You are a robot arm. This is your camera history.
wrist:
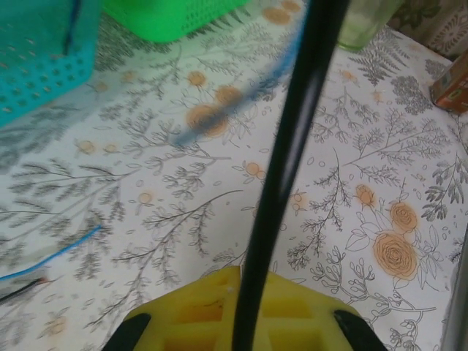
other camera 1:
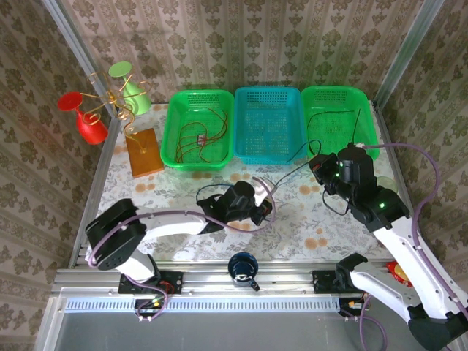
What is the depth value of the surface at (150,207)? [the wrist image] 217 millimetres
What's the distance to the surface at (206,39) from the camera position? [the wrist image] 332 millimetres
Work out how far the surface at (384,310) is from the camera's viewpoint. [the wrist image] 211 millimetres
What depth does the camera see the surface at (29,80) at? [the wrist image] 204 millimetres
